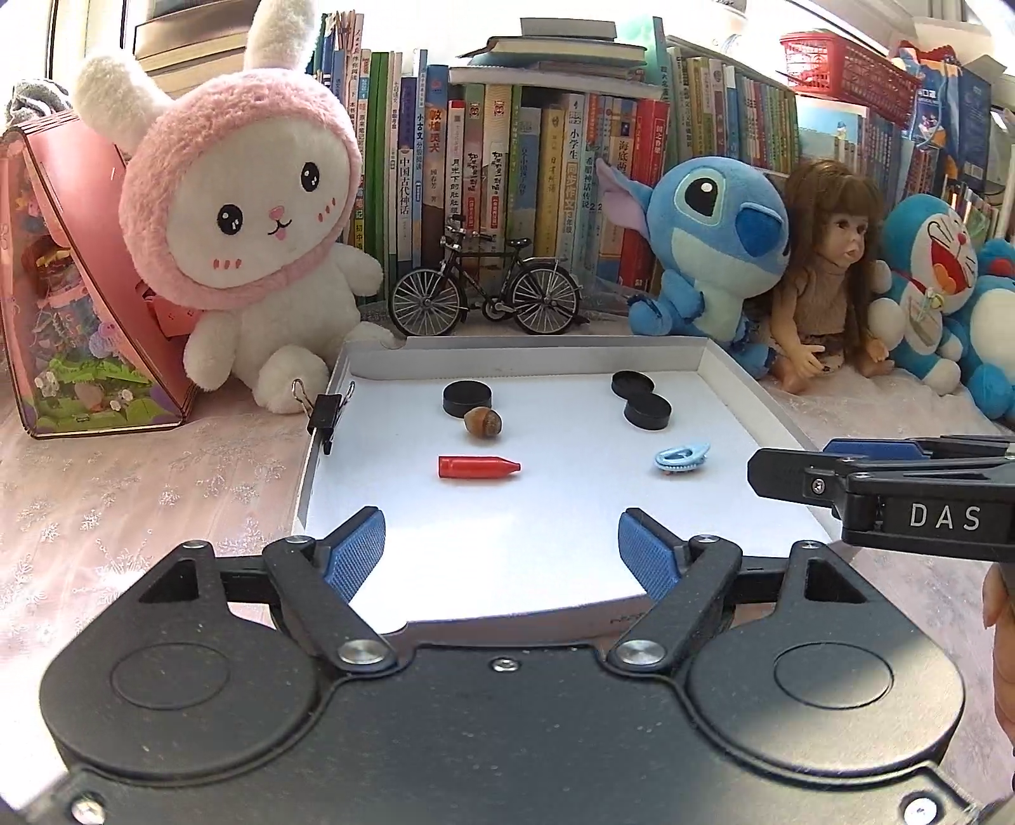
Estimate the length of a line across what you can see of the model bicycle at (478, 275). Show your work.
Physical size ≈ 15.9 cm
Endpoints: (401, 276), (570, 274)
Size in pixels = √((570 − 401)² + (276 − 274)²) = 169 px
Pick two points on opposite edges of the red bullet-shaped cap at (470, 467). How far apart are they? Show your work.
Physical size ≈ 4.6 cm
Endpoints: (438, 467), (520, 467)
Size in pixels = 520 − 438 = 82 px
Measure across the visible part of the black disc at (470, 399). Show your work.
Physical size ≈ 3.2 cm
Endpoints: (443, 399), (491, 399)
Size in pixels = 491 − 443 = 48 px
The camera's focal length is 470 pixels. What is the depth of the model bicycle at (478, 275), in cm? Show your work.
Distance from the camera = focal length × physical size ÷ size in pixels = 470 × 15.9 ÷ 169 = 44.2 cm
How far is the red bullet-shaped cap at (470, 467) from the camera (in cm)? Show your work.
Distance from the camera = focal length × physical size ÷ size in pixels = 470 × 4.6 ÷ 82 = 26.4 cm
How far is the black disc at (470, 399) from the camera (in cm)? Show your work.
Distance from the camera = focal length × physical size ÷ size in pixels = 470 × 3.2 ÷ 48 = 31.3 cm
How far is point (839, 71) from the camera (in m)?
0.378
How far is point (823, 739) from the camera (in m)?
0.035
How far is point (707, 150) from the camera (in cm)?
45.4
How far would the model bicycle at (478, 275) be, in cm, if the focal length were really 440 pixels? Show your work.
Distance from the camera = focal length × physical size ÷ size in pixels = 440 × 15.9 ÷ 169 = 41.4 cm
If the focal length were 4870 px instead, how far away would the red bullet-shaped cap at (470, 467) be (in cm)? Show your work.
Distance from the camera = focal length × physical size ÷ size in pixels = 4870 × 4.6 ÷ 82 = 273.2 cm
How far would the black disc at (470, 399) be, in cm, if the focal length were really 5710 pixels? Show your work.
Distance from the camera = focal length × physical size ÷ size in pixels = 5710 × 3.2 ÷ 48 = 380.7 cm
